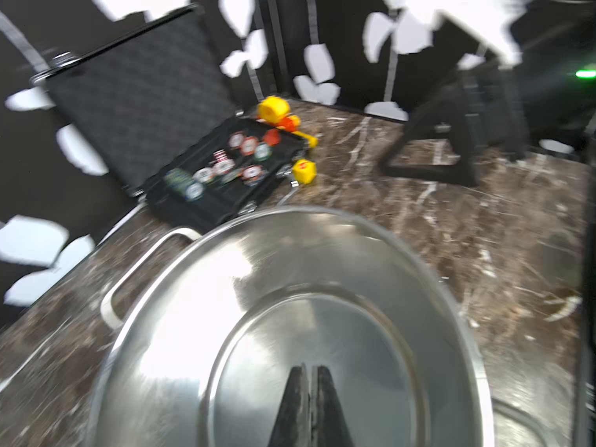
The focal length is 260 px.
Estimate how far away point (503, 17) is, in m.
0.184
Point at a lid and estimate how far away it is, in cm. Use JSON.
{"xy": [143, 95], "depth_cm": 46.6}
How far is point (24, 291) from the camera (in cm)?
44.5
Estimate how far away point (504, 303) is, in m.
0.344
